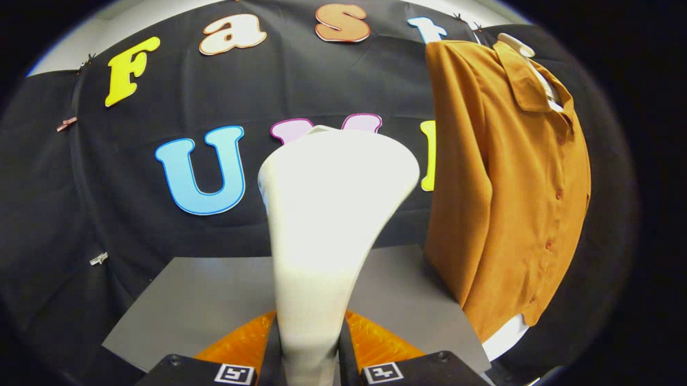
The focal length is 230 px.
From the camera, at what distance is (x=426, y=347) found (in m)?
0.193

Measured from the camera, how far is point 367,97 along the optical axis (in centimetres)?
69.6

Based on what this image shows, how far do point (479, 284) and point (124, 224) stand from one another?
1150 mm

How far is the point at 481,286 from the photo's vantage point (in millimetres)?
252

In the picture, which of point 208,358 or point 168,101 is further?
point 168,101

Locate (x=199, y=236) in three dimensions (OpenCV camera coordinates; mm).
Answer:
(-527, 176, 693)

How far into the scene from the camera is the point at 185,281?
308mm

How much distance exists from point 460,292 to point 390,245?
0.590 meters

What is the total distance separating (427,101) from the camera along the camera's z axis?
74.9cm

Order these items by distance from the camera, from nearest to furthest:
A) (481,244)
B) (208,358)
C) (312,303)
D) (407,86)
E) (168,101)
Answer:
1. (208,358)
2. (312,303)
3. (481,244)
4. (168,101)
5. (407,86)

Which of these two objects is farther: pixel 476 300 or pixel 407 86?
pixel 407 86

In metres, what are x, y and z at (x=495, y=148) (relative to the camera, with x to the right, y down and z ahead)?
(0.185, -0.066, 0.222)

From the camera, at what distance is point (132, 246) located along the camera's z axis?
2.051ft

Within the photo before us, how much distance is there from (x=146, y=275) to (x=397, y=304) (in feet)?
3.587

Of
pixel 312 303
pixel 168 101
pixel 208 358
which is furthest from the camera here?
pixel 168 101

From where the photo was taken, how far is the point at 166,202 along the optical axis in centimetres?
62.9

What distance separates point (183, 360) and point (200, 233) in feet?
2.621

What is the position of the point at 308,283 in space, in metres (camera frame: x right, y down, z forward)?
(-0.017, 0.052, 0.103)

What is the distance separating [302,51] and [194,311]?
0.849m

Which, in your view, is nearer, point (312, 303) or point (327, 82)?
point (312, 303)

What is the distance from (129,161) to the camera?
54.3cm

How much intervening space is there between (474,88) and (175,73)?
85.1cm

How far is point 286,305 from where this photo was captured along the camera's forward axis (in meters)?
0.100
